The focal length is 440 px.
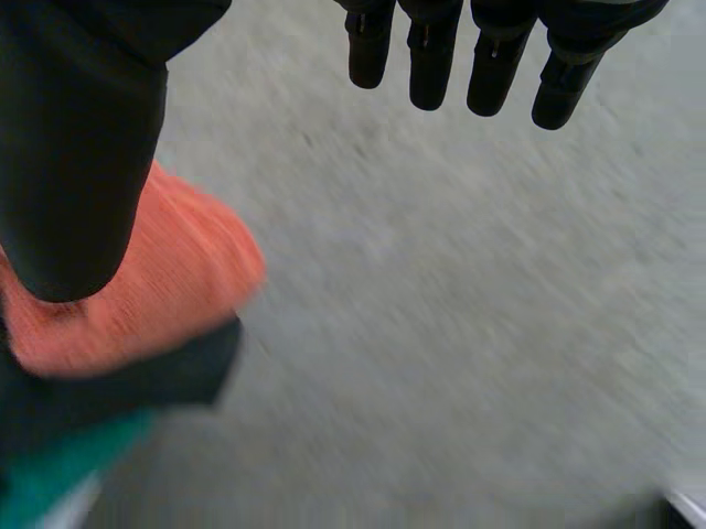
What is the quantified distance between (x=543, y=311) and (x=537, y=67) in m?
0.379

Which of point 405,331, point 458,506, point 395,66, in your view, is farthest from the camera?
point 458,506

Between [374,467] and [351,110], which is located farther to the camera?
[374,467]

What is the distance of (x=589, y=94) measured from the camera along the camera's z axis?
2.021 ft

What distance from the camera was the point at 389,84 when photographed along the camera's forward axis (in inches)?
23.27

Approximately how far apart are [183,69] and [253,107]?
3.87 inches

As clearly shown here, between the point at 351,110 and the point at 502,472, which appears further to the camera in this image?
the point at 502,472

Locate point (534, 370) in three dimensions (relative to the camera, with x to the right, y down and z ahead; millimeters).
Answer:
(325, 193, 759)

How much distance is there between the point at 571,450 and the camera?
2.706 feet

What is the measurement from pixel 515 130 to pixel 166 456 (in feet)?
2.577

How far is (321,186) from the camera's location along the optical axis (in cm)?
62.7

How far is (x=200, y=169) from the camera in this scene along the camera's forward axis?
1.982ft

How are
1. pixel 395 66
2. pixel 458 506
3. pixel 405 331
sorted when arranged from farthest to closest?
pixel 458 506, pixel 405 331, pixel 395 66

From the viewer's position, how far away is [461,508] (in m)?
0.851

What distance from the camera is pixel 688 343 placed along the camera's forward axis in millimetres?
766

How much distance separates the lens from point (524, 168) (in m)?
0.643

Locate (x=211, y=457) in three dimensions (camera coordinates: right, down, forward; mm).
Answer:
(-244, 350, 766)

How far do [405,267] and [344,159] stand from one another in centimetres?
19.0

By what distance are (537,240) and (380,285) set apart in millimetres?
258

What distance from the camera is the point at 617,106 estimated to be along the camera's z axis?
62.5cm

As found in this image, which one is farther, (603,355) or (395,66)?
(603,355)

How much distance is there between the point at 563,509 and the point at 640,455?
0.187 m

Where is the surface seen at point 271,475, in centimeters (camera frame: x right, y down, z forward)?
(-14.1, 39.2, 79.0)
